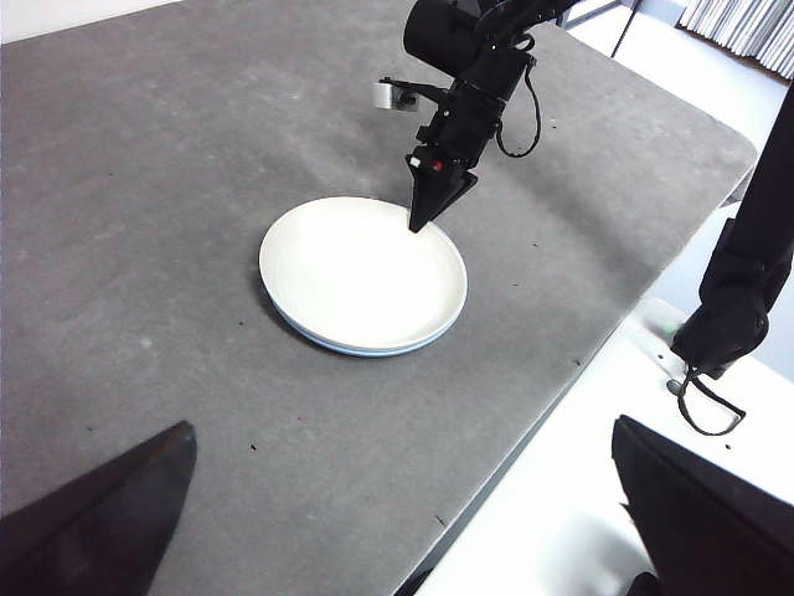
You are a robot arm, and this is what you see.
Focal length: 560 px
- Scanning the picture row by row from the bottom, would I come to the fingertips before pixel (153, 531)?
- no
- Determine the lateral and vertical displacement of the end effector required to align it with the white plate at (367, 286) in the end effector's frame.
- 0.040 m left / 0.115 m down
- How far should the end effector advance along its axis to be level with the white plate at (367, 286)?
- about 0.429 m
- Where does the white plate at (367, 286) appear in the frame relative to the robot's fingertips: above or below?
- above
